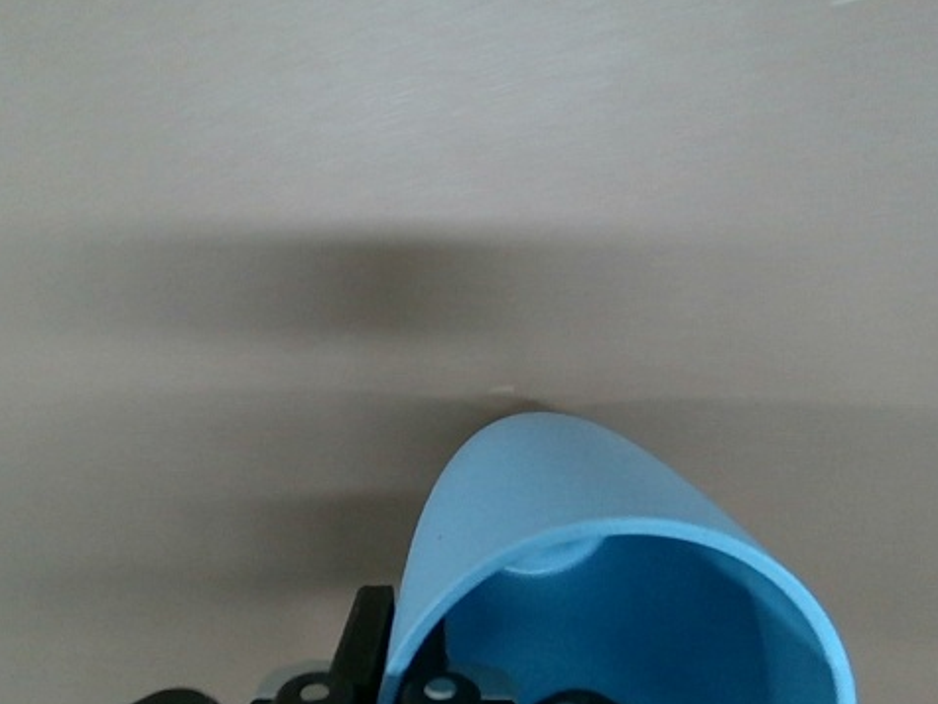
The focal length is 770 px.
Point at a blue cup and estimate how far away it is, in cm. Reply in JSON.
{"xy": [572, 566], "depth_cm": 24.1}
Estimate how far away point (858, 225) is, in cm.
22.8
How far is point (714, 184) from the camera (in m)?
0.225
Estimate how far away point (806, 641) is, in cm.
13.9
